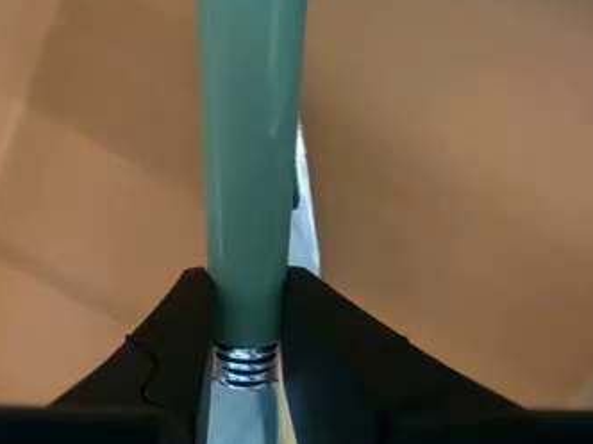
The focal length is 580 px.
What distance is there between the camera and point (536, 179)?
14.8 cm

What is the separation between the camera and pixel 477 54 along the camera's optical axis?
13.5 cm

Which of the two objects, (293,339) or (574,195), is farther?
(574,195)

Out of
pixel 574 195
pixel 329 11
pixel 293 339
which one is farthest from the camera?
pixel 574 195

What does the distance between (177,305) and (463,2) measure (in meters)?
0.09

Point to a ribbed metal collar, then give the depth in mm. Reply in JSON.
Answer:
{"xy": [242, 370], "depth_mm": 99}

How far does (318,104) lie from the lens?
136 millimetres

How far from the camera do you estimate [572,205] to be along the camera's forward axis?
151mm

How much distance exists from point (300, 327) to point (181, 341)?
22 mm

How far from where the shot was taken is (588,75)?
0.14m

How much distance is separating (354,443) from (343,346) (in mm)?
11

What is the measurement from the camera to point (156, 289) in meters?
0.15

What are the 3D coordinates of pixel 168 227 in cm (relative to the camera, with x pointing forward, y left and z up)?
(14.5, 3.3, -0.1)

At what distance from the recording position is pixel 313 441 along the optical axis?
87 millimetres

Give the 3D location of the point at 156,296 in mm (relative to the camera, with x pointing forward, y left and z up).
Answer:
(153, 38, -20)

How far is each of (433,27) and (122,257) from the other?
0.09 metres

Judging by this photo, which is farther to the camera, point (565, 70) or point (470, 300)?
point (470, 300)

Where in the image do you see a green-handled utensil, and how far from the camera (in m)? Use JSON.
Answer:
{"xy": [252, 82], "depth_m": 0.079}

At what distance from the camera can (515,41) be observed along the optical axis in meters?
0.14
